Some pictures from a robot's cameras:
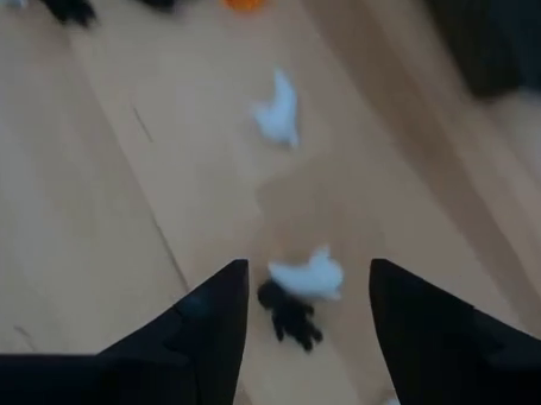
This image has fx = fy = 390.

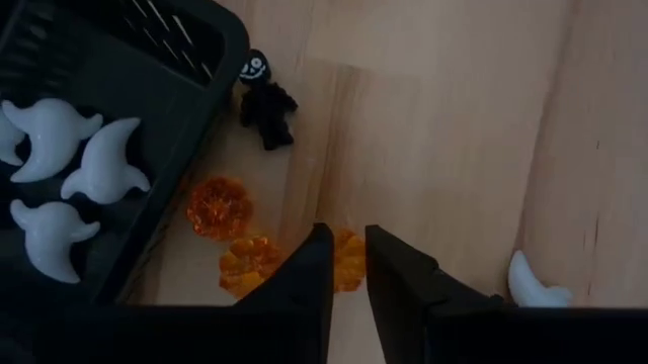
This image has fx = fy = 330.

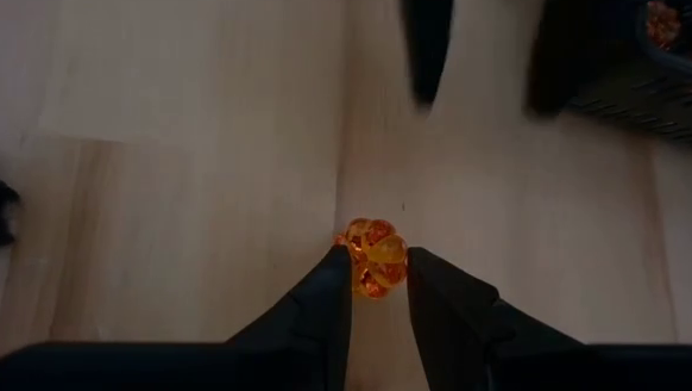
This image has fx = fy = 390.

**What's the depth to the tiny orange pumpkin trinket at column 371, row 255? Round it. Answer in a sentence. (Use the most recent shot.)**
The scene depth at the tiny orange pumpkin trinket at column 371, row 255 is 11 cm.

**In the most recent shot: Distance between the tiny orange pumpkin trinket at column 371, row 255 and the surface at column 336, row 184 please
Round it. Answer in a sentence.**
The actual distance between the tiny orange pumpkin trinket at column 371, row 255 and the surface at column 336, row 184 is close to 3 cm.

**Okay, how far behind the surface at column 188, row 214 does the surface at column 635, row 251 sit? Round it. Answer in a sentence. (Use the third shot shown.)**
The range offset of the surface at column 635, row 251 beyond the surface at column 188, row 214 is 3 cm.

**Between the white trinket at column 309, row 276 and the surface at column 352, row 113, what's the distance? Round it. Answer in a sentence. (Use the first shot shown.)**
The distance separating the white trinket at column 309, row 276 and the surface at column 352, row 113 is roughly 8 cm.

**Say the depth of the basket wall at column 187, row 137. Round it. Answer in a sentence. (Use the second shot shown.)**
The distance between the camera and the basket wall at column 187, row 137 comes out to 7 cm.

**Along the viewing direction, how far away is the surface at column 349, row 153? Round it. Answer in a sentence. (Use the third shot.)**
The depth of the surface at column 349, row 153 is 14 cm.

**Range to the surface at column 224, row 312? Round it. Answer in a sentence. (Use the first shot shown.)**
From the lens, the surface at column 224, row 312 is about 7 cm away.

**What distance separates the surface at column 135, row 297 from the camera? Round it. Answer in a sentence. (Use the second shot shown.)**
The range from the camera to the surface at column 135, row 297 is 13 cm.

